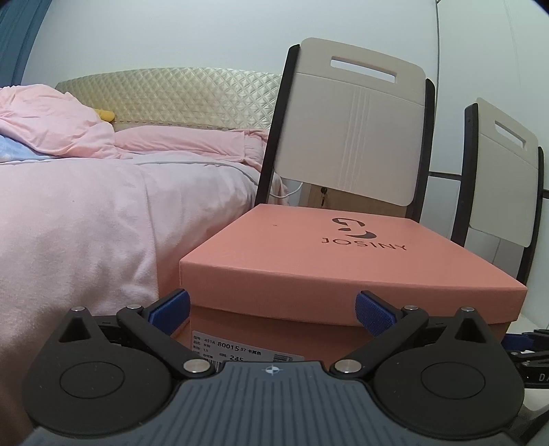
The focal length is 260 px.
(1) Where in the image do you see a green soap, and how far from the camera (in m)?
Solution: There isn't a green soap in this view.
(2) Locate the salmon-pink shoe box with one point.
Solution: (329,268)
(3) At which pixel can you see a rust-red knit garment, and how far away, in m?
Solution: I'd need a view that shows the rust-red knit garment, and this one doesn't.
